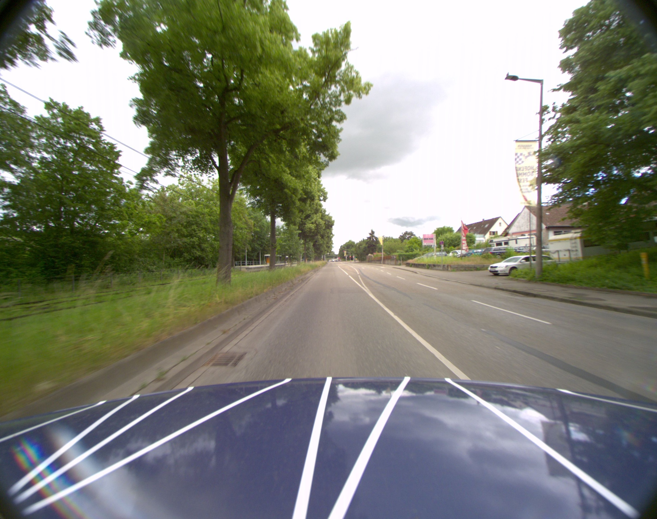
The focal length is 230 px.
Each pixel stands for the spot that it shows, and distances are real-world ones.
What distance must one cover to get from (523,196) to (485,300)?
8730 mm

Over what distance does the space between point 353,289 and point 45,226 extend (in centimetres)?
2103

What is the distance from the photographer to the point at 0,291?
11.8 meters

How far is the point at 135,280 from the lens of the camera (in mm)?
19782

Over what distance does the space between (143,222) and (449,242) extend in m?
51.2

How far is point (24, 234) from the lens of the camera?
1324 cm

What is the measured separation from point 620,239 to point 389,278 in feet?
37.7

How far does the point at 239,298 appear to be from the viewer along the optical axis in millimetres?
7476

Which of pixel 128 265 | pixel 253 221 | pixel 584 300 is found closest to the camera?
pixel 584 300

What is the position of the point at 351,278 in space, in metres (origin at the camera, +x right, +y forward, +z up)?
(1.83, 19.72, -1.38)

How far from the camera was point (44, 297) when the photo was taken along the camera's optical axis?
42.6ft

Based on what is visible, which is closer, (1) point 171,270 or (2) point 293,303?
(2) point 293,303

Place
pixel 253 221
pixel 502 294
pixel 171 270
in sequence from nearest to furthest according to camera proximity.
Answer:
pixel 502 294 < pixel 171 270 < pixel 253 221

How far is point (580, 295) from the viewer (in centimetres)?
904

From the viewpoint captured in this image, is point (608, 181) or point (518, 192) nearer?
point (608, 181)

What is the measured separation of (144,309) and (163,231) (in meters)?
24.3

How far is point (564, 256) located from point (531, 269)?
17.7ft

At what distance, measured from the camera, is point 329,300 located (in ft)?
31.2

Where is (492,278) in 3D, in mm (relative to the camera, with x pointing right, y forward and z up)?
(11508, 16285, -1148)

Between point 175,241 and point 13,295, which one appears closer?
point 13,295

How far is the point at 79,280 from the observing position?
16.1 metres

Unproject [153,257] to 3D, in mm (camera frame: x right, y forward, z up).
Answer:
(-18422, 24078, 446)

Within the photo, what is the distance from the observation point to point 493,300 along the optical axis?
8.75m
